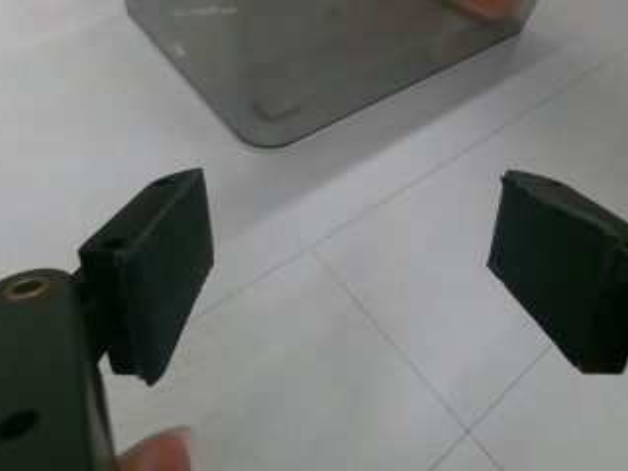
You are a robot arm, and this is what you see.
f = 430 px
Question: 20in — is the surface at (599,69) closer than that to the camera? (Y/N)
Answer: Y

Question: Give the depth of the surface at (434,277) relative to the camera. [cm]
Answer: 18.5cm

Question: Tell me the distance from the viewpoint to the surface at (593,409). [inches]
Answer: 6.3in

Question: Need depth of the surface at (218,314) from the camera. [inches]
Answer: 6.7in

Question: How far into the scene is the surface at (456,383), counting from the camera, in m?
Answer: 0.161m

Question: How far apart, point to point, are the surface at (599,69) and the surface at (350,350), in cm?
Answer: 25.9cm

